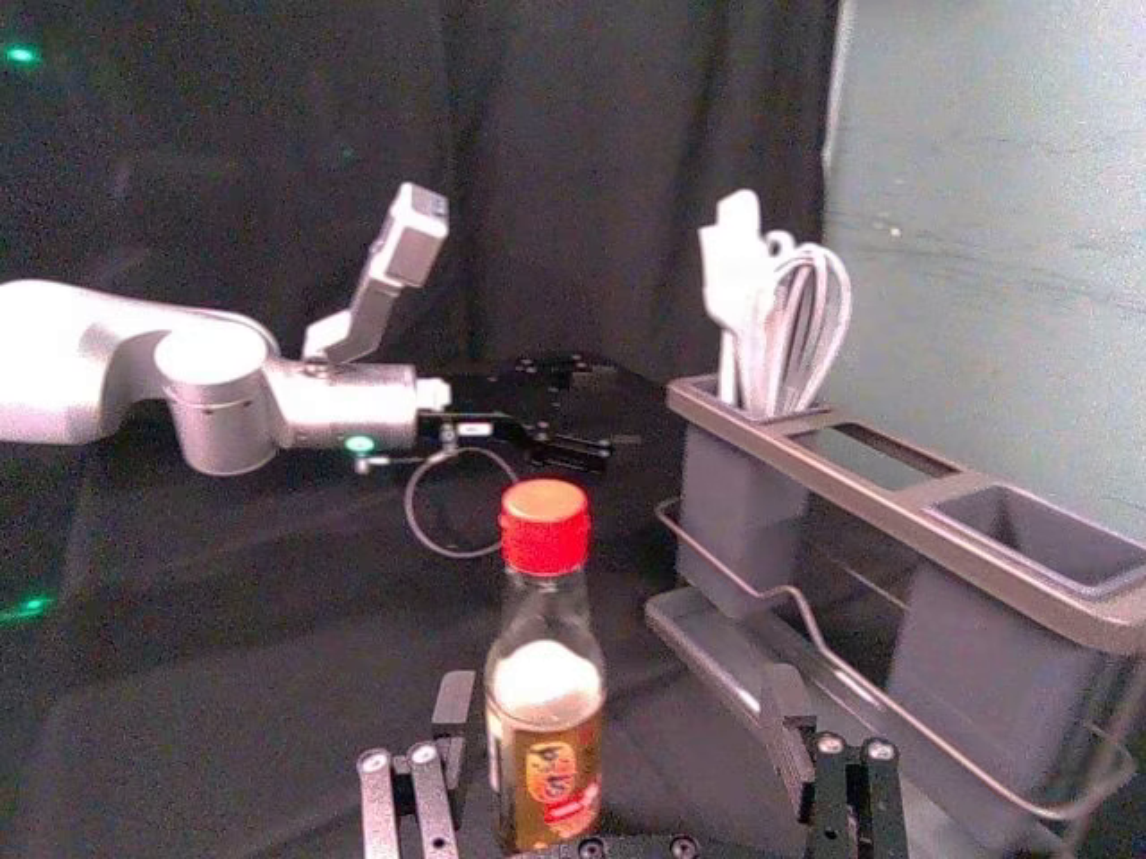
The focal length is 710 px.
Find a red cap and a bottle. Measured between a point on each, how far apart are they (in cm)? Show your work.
Red cap: pixel (543, 519), depth ≈ 23.5 cm
Bottle: pixel (547, 663), depth ≈ 24.6 cm
Offset in the image plane ≈ 5.2 cm
Depth offset = 24.6 − 23.5 = 1.1 cm
Total distance = √(offset in the image plane² + depth offset²) = √(5.2² + 1.1²) = 5.3 cm
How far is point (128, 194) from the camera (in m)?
0.704
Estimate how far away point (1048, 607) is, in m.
0.220
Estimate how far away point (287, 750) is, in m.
0.350
